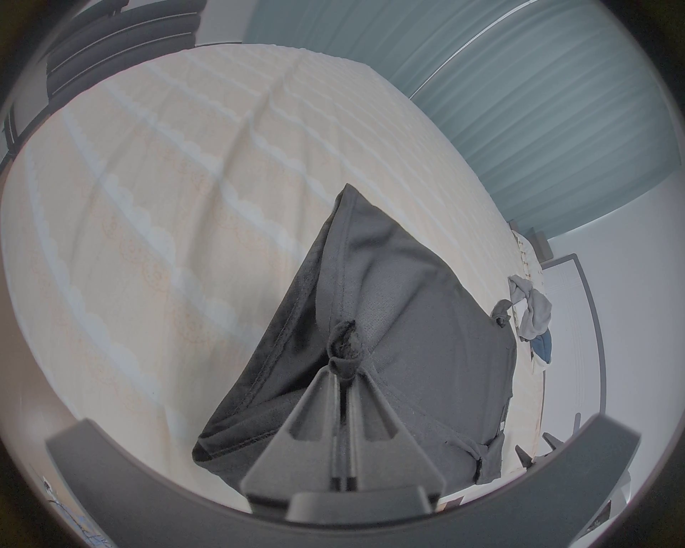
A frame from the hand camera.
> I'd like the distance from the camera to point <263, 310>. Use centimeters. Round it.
13
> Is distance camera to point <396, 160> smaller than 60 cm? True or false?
true
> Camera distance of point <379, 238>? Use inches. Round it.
8
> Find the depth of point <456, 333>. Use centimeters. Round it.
24
